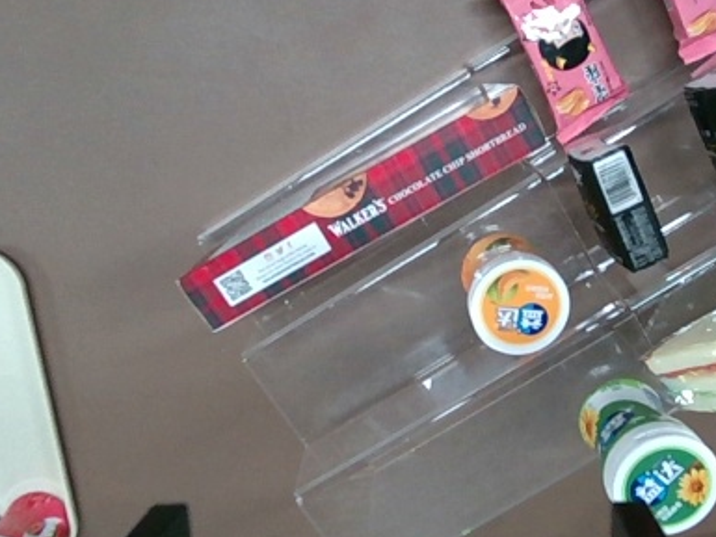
Q: Which is horizontally closer to the image's right edge, the orange cup at 516,301 or the green cup at 662,474?
A: The green cup.
Q: Which direction, right or left, must x grow across the image so that the green cup at 662,474 gets a smaller x than the orange cup at 516,301?
A: Left.
